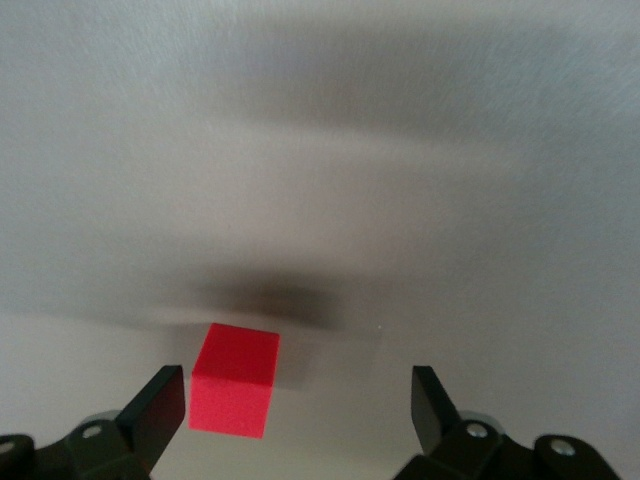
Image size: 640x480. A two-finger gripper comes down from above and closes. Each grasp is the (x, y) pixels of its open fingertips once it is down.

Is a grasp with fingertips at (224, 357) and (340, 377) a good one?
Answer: No

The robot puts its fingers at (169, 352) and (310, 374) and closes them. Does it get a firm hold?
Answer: Yes

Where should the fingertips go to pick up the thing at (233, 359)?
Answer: [[181, 357], [298, 375]]

